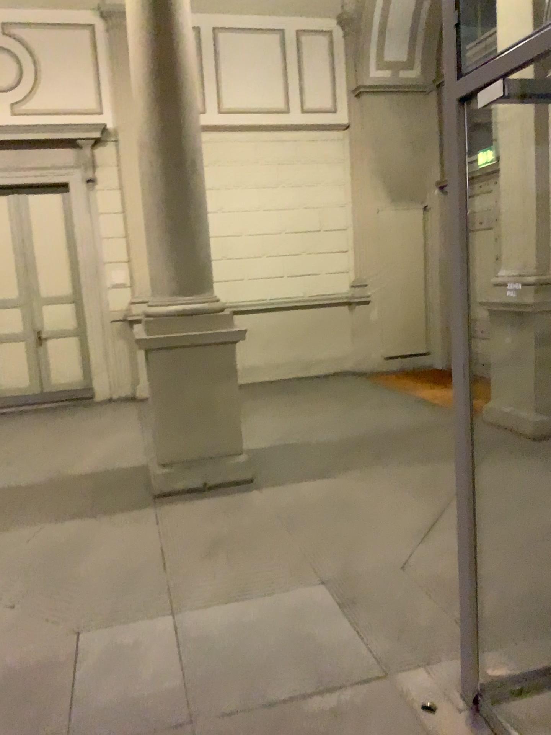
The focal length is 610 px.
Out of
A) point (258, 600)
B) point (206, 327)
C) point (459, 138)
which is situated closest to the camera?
point (459, 138)

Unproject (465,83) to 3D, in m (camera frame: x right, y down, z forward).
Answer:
(0.64, -0.92, 2.04)

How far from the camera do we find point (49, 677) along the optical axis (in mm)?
2781

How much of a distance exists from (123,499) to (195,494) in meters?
0.58

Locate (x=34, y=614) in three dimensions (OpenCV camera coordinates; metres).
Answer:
(-1.31, 1.39, 3.33)

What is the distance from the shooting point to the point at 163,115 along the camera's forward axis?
4.89 metres

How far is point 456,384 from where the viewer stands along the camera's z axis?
2199 millimetres

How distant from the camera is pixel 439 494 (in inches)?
183

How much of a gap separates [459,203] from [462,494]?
3.50ft

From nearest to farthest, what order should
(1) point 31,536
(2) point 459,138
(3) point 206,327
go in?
(2) point 459,138 → (1) point 31,536 → (3) point 206,327

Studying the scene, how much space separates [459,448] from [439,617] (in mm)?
1265

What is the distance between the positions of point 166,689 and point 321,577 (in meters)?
1.15

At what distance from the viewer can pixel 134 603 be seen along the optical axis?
337 centimetres

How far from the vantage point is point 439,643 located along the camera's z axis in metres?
2.85

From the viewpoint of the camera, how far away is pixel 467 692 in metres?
2.38

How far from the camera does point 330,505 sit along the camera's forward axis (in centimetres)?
454

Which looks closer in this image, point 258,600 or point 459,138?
point 459,138

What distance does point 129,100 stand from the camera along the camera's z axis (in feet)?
16.2

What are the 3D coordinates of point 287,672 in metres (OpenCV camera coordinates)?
(0.06, 1.38, 2.70)

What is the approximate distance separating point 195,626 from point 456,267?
2190 mm

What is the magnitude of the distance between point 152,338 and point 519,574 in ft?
10.1

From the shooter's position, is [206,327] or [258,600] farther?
[206,327]
